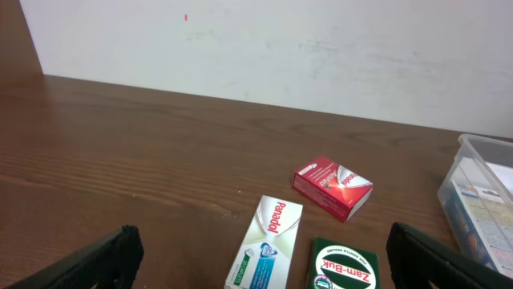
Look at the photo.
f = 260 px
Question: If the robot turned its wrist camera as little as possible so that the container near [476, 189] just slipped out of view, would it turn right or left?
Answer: left

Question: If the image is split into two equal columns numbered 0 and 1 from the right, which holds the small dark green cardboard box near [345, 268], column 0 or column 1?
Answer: column 0

